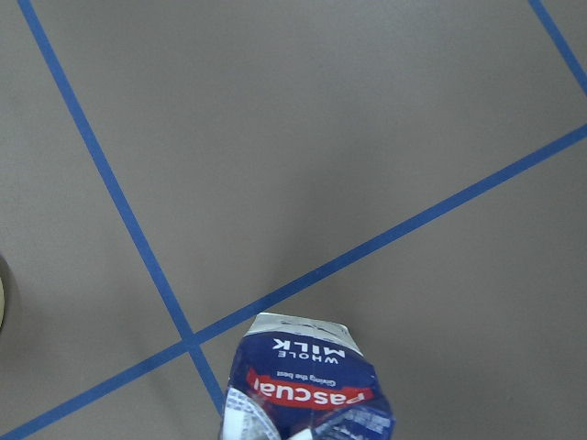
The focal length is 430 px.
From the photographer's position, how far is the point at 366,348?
34.3cm

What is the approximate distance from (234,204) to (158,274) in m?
0.084

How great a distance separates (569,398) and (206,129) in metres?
0.366

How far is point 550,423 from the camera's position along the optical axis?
0.337 meters

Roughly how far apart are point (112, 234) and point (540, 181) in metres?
0.357

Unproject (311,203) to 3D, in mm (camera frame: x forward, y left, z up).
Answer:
(353, -14, 16)

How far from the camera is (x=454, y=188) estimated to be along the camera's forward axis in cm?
35.5

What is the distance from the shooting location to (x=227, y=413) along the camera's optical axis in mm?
145

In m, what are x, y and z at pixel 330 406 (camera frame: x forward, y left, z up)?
(0.171, -0.015, -0.074)

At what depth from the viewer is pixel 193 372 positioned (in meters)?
0.340

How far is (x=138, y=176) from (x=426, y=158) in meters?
0.241

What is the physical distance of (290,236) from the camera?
0.351 metres

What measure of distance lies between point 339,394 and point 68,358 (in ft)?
0.853

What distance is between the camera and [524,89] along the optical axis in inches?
14.28

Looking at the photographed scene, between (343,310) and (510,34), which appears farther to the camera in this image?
(510,34)

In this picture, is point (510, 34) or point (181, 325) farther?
point (510, 34)

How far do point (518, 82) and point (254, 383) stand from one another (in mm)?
335

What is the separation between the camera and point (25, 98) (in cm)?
36.1

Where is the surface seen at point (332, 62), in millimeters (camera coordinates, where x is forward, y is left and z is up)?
(365, -33, 137)

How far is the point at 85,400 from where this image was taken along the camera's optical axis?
0.338 m

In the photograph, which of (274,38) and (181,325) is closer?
(181,325)
